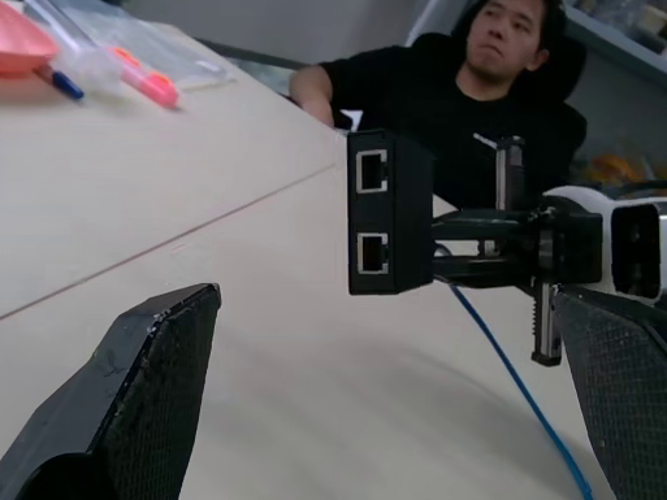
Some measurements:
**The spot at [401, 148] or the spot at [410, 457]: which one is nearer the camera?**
The spot at [401, 148].

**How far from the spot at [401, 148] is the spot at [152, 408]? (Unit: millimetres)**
130 mm.

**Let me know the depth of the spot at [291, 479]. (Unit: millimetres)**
233 mm.

